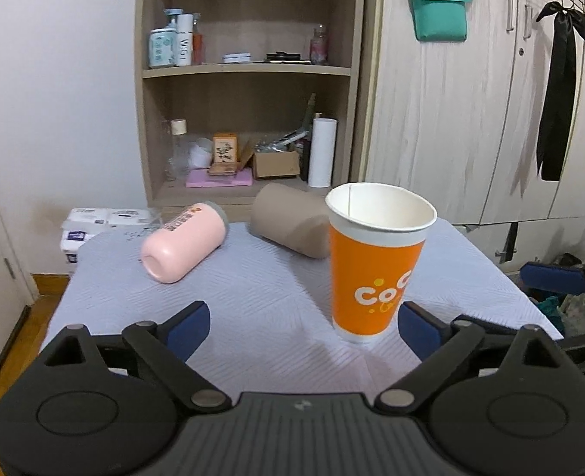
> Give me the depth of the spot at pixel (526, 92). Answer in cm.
60.8 cm
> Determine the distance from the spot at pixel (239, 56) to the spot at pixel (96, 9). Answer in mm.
591 mm
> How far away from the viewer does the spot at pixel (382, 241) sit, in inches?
8.7 in
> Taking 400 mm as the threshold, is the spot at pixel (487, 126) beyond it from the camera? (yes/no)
yes
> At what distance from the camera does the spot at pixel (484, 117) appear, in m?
0.639 m
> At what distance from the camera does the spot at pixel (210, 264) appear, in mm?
385 mm
